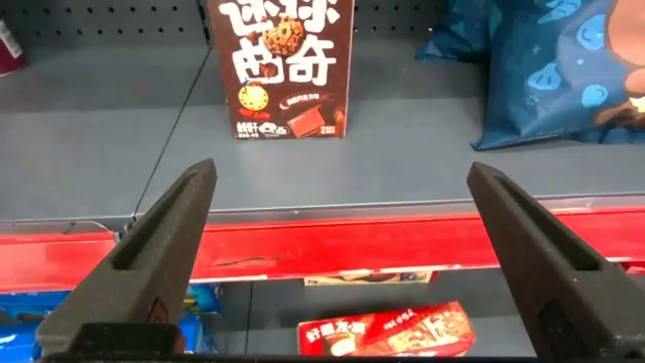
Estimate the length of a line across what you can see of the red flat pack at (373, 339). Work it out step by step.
Real size ≈ 24.7 cm
Edges: (298, 350), (472, 326)
Apparent size = sqrt((472 - 298)^2 + (350 - 326)^2) = 176 px
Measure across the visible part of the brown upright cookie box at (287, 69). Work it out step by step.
Real size ≈ 8.8 cm
Edges: (220, 69), (349, 69)
Apparent size = 349 - 220 = 129 px
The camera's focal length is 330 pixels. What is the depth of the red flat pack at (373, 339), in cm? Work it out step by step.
Depth = focal length * real size / apparent size = 330 * 24.7 / 176 = 46.3 cm
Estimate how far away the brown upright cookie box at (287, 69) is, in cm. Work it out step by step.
Depth = focal length * real size / apparent size = 330 * 8.8 / 129 = 22.5 cm
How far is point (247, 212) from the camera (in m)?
0.209
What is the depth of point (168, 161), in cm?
24.7
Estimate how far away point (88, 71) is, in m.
0.367
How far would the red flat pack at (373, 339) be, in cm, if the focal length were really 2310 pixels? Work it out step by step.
Depth = focal length * real size / apparent size = 2310 * 24.7 / 176 = 324.2 cm
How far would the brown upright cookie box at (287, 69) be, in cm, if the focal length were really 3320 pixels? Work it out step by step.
Depth = focal length * real size / apparent size = 3320 * 8.8 / 129 = 226.5 cm
